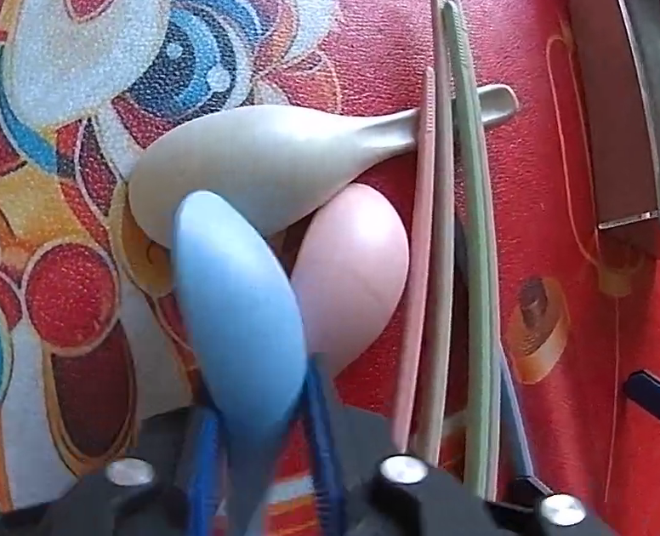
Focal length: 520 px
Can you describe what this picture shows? A gripper's jaws are around a blue spoon, with a beige spoon, a pink spoon and several slender sticks lying on a red patterned surface.
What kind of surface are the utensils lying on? A red surface with a colorful printed pattern
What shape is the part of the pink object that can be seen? It is a rounded oval, a bit like an egg.
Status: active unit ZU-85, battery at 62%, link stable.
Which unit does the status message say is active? ZU-85
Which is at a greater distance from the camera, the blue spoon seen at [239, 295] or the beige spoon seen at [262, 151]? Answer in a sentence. In terms of distance to the camera, between the blue spoon seen at [239, 295] and the beige spoon seen at [262, 151] the larger belongs to the beige spoon.
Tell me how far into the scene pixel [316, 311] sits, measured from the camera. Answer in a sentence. Pixel [316, 311] is at a depth of 5.4 inches.
